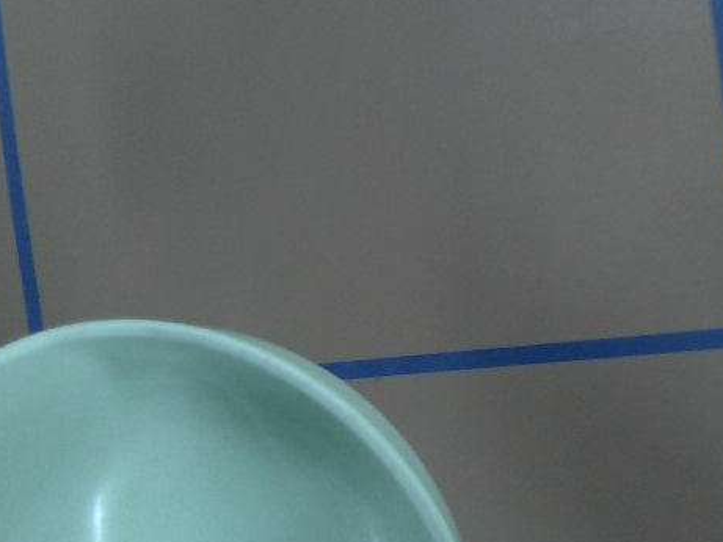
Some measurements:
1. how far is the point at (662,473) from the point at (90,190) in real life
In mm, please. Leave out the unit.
350
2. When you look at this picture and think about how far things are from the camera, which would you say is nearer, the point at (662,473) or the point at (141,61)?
point at (662,473)
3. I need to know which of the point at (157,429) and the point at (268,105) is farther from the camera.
point at (268,105)
